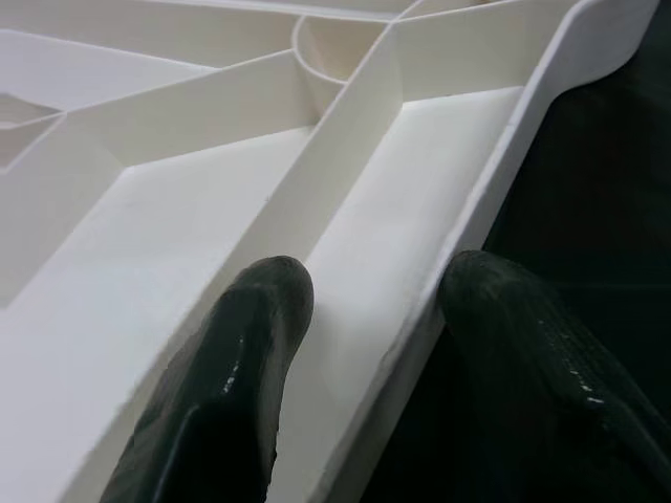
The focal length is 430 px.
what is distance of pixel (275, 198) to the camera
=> 12.6 cm
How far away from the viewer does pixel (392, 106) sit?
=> 16.3 cm
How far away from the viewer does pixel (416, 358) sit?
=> 9.4 cm
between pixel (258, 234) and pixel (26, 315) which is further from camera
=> pixel (26, 315)
